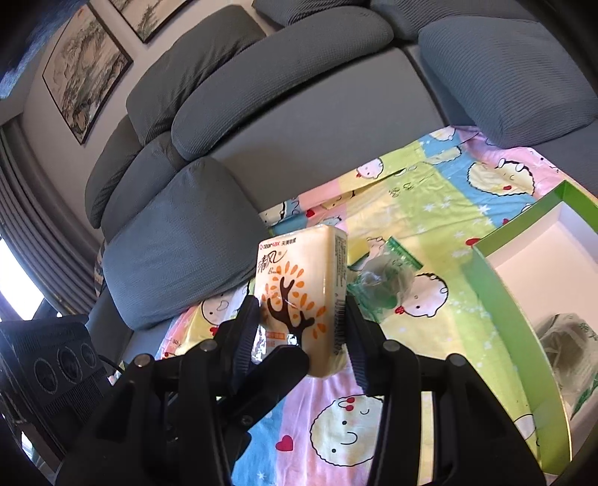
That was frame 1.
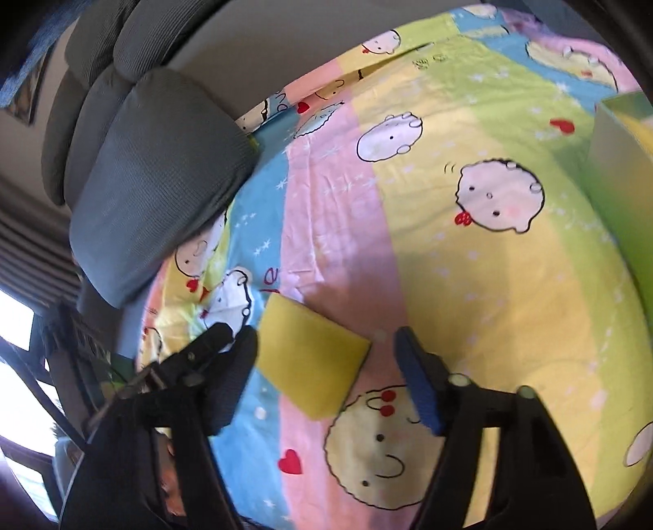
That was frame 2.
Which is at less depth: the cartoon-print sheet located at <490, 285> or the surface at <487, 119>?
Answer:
cartoon-print sheet located at <490, 285>
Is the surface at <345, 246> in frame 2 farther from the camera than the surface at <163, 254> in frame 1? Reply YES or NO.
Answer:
NO
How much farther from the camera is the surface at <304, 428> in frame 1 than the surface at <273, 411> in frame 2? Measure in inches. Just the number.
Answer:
1.1
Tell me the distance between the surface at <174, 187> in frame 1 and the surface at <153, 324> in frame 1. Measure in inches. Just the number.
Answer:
18.7
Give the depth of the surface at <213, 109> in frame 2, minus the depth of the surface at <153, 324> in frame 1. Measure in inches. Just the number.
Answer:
-11.0
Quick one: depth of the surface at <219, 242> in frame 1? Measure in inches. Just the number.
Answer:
20.2
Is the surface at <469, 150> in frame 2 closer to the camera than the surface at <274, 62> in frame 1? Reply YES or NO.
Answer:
YES
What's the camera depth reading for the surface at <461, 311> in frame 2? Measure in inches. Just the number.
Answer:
5.4
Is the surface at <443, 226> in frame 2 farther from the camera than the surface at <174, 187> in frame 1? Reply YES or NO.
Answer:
NO
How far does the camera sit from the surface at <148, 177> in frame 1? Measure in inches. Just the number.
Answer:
25.0
